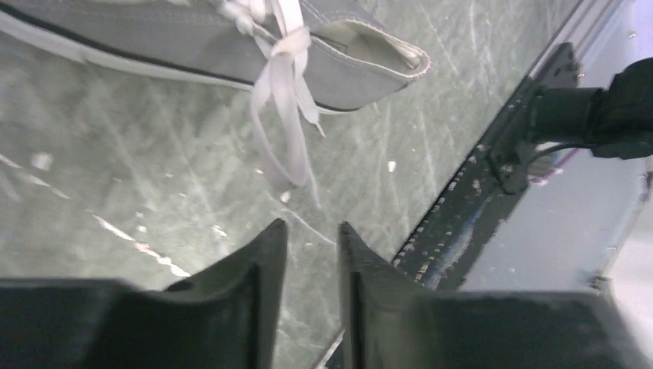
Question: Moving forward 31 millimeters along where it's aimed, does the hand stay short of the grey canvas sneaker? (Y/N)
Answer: Y

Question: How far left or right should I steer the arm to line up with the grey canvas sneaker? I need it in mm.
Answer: 4 millimeters left

